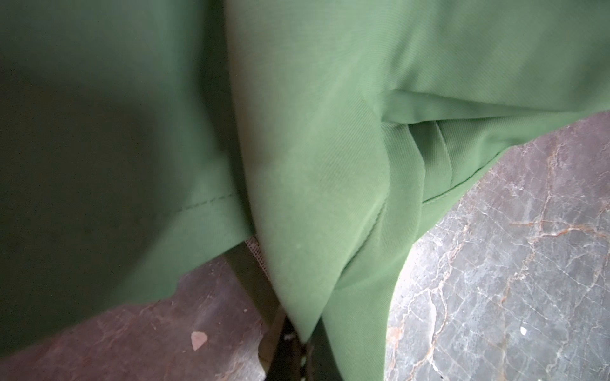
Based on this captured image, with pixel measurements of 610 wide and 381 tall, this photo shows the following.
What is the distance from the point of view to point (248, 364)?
0.120 m

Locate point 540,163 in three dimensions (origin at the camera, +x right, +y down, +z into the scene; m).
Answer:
(0.199, -0.020, 0.179)

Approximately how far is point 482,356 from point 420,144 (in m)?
0.140

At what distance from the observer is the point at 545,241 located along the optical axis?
0.168 m

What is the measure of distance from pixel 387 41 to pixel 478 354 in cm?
18.9

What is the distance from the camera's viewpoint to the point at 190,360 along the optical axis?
116 millimetres

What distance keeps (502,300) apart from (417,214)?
0.332ft

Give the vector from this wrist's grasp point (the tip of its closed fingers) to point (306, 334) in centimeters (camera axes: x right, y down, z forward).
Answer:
(0.2, -0.5, -2.1)

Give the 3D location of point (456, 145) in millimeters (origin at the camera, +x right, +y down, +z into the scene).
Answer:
(103, -28, 144)

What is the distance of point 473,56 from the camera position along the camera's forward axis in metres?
0.093

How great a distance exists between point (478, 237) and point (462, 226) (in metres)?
0.015

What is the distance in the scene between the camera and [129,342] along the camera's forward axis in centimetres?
11.3

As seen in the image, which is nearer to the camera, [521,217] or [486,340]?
[486,340]

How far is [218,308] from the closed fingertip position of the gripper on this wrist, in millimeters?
56

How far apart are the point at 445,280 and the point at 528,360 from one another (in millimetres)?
78

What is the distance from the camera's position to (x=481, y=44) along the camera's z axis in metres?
0.091

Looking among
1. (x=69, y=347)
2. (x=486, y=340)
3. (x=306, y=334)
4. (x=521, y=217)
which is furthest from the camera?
(x=521, y=217)

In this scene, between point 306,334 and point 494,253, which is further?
point 494,253

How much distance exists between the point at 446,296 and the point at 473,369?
45mm

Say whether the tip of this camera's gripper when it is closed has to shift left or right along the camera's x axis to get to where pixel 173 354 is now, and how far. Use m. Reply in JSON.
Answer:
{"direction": "left", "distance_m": 0.069}

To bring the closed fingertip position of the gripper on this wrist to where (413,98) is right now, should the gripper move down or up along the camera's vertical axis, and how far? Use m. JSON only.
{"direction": "up", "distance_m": 0.094}

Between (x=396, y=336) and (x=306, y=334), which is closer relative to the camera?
(x=306, y=334)

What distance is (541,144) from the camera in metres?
0.183

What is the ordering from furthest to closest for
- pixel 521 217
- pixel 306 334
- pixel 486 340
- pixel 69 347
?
pixel 521 217 > pixel 486 340 > pixel 69 347 > pixel 306 334

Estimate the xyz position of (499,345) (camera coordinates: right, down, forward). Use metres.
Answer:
(0.136, 0.100, 0.147)

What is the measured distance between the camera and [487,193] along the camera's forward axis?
6.52 inches

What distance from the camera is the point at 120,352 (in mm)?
112
